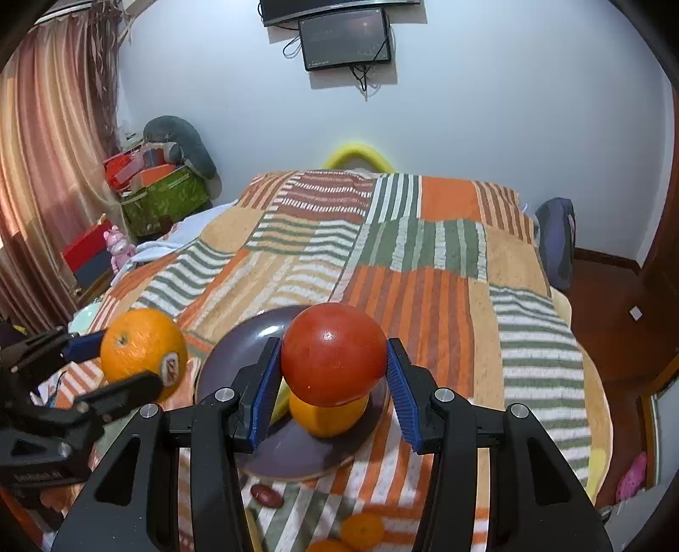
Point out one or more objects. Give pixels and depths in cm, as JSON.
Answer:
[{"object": "purple plate", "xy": [238, 353], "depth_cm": 27.6}, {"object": "red tomato", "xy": [334, 353], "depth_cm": 9.6}, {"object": "striped bedspread", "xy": [425, 272], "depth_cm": 34.0}]

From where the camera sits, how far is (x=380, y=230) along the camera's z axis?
1.428 feet

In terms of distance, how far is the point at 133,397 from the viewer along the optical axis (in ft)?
0.310

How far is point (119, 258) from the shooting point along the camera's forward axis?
0.767 m

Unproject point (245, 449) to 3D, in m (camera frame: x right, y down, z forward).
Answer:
(-0.025, 0.049, 0.062)

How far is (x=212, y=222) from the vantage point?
0.500m

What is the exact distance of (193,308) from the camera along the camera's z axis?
13.30 inches

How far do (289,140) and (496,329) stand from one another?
133.5 centimetres

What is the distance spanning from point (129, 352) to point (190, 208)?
5.269 ft

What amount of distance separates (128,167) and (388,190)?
1.552 meters

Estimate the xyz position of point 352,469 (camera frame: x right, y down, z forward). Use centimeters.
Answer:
(1.7, 16.0, 18.1)

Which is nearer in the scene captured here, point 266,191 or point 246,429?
point 246,429

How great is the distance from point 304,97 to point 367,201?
945mm

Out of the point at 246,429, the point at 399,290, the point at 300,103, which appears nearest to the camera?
the point at 246,429

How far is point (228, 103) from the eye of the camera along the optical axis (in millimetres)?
1148

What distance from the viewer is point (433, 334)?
0.275 metres

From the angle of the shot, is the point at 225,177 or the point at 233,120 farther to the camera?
the point at 225,177

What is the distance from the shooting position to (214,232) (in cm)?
48.0
